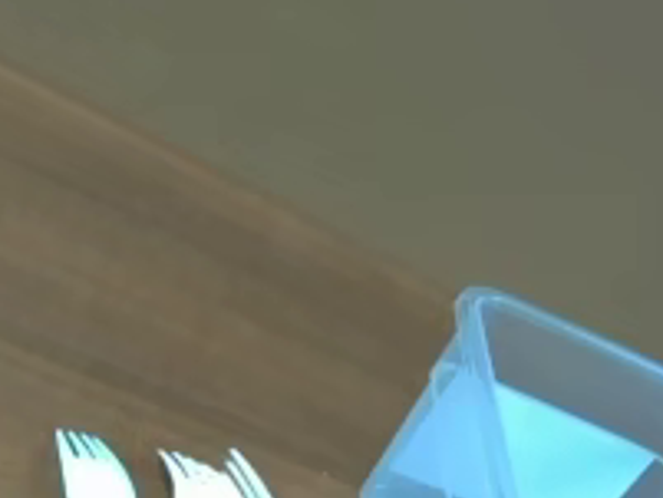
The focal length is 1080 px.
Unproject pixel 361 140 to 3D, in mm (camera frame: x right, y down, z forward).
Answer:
(14, -60, 623)

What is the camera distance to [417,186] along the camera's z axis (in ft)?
2.096

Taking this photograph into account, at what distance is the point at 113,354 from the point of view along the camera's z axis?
0.429 metres

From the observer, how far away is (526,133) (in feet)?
2.053

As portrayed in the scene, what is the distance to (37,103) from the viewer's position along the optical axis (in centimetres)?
57.7

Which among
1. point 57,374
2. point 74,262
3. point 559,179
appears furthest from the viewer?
point 559,179

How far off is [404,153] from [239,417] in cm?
23.5

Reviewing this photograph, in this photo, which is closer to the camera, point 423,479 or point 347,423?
point 423,479

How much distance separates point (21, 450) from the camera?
0.353 meters

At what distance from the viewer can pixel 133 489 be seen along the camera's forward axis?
354 mm

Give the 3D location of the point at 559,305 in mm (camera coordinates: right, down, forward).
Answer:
(136, 36, 681)

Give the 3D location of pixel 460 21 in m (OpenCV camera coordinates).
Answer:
(0.064, -0.117, 0.592)

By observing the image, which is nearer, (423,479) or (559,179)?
(423,479)

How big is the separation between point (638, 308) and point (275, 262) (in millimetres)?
241

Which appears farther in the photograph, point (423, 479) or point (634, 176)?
point (634, 176)

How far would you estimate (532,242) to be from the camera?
0.659 m

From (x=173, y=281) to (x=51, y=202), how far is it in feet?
0.227

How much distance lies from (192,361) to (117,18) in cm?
21.9

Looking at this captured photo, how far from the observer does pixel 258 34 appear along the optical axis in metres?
0.591

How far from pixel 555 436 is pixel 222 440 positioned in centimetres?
13.6

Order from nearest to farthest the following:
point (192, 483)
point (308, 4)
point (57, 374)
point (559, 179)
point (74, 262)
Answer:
point (192, 483) → point (57, 374) → point (74, 262) → point (308, 4) → point (559, 179)

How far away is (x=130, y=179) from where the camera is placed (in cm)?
56.6

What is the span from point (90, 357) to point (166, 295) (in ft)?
0.252
